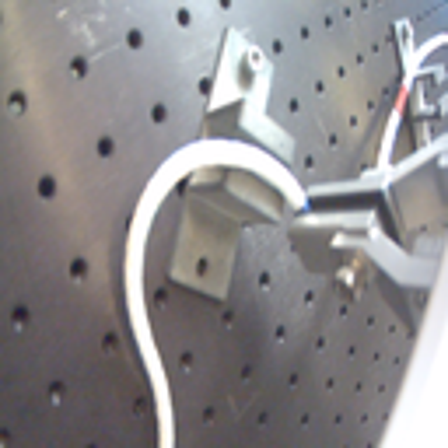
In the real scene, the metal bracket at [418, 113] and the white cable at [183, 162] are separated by 0.22m, point to point.
